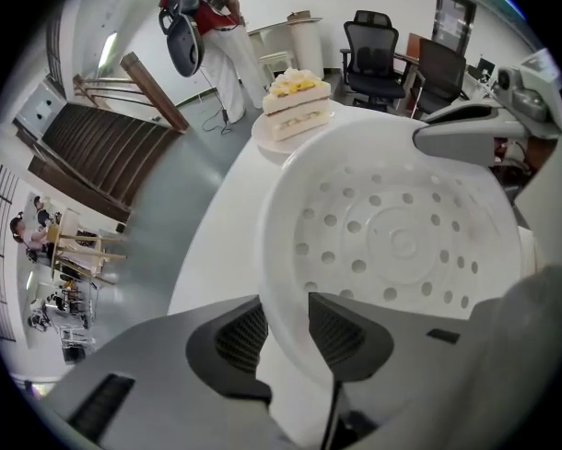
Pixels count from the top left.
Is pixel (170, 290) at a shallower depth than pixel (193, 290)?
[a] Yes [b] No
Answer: b
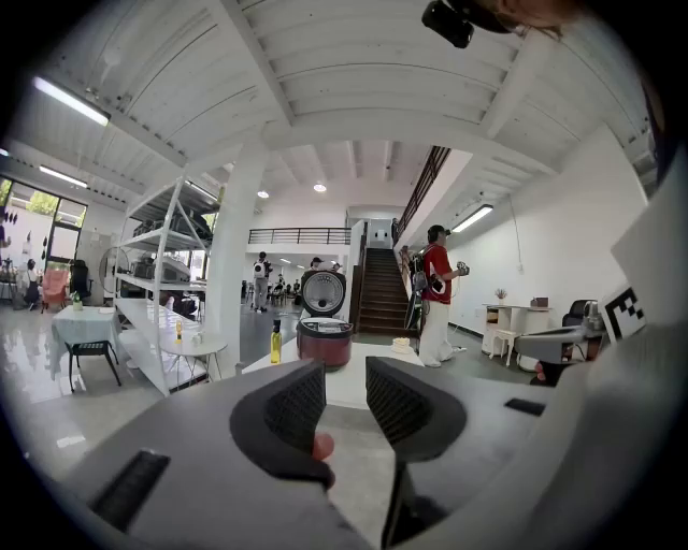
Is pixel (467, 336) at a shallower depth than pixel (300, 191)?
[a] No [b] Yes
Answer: b
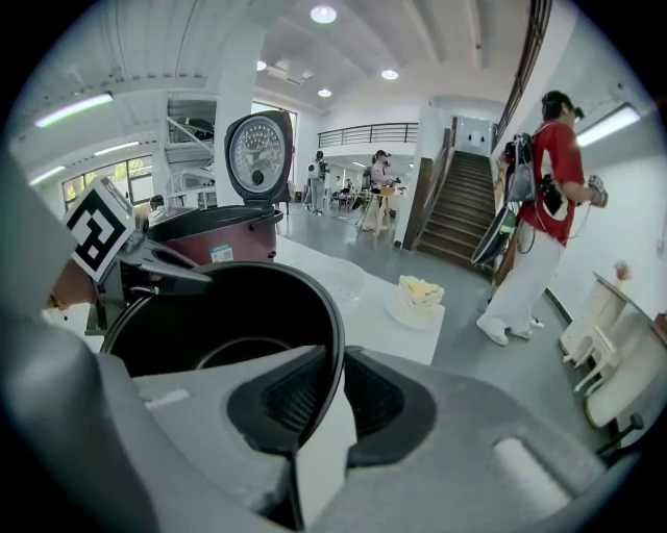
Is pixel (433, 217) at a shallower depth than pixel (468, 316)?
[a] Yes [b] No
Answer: b
